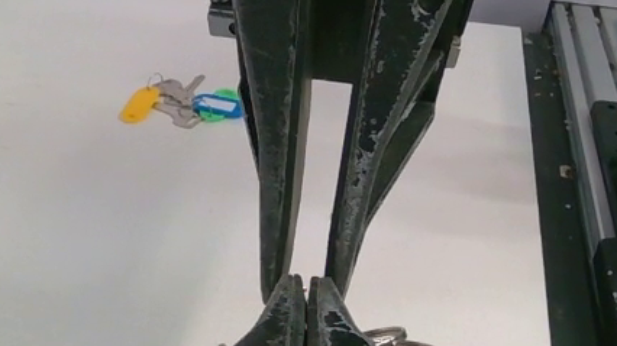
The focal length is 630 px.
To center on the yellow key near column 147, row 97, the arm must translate left.
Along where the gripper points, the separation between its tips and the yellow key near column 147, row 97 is 345 millimetres.
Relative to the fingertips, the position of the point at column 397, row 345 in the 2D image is lower.
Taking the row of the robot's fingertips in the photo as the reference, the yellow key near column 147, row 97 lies above it.
